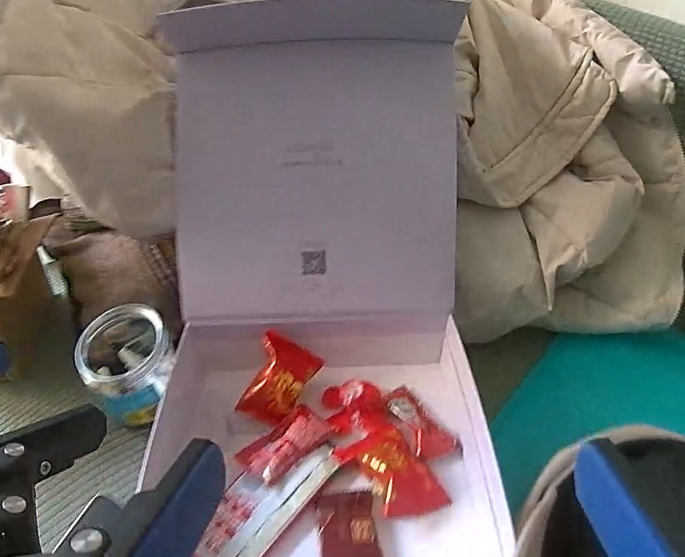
The estimated distance from the red-and-white sachet strip at (254,521) to the dark red packet at (351,536) is 7 cm.
From where the picture was taken, the surface at (515,171) is about 39 cm away.
The estimated depth of the pale lilac box at (464,543) from the camera is 26 cm.
Measured in 3D, the distance from the pale lilac box at (464,543) to the surface at (661,59) is 49 cm.
The Euclidean distance from the surface at (411,113) to the surface at (120,470) measures 36 cm.
Of the dark red packet at (351,536) and the surface at (661,59), the one nearer the lens is the dark red packet at (351,536).
